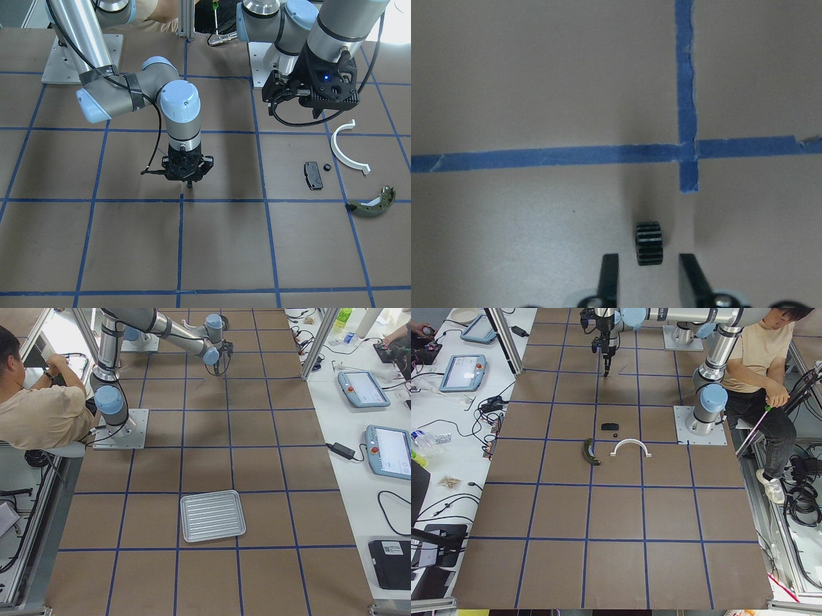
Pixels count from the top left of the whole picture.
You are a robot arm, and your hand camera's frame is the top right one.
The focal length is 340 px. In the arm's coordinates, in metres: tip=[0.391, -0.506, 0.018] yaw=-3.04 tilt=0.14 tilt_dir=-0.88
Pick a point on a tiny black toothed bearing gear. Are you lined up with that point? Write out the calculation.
Tiny black toothed bearing gear: at (650, 241)
Where the gripper would land: (648, 267)
Gap right in the image ≈ 0.000 m
Gap up in the image ≈ 0.013 m
Image right, in the arm's axes = (cos(yaw), sin(yaw)) = (cos(-3.04), sin(-3.04)) = (-0.995, -0.101)
Image up, in the arm's axes = (-sin(yaw), cos(yaw)) = (0.101, -0.995)
Move = gap right · image right + gap up · image up = 0.000 · (-0.995, -0.101) + 0.013 · (0.101, -0.995) = (0.001, -0.013) m
Target = tip + move = (0.391, -0.506) + (0.001, -0.013) = (0.392, -0.519) m
Length of the move = √(0.001² + (-0.013)²) = 0.013 m
Lined up (within 0.02 m)? 0.013 < 0.02, so yes
